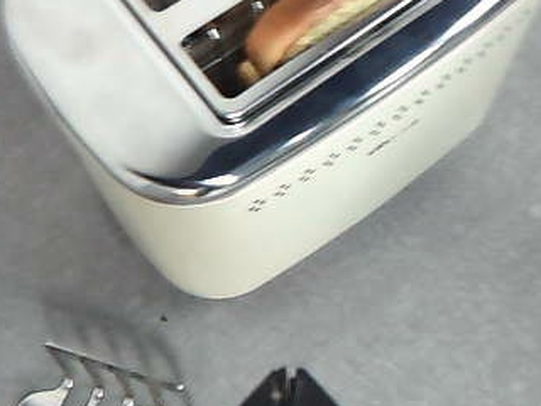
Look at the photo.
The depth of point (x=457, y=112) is 42cm.
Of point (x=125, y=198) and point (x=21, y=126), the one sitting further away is point (x=21, y=126).
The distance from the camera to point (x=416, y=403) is 44cm.
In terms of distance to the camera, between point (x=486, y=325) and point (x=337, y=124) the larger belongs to point (x=486, y=325).
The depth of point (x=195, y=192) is 30cm.
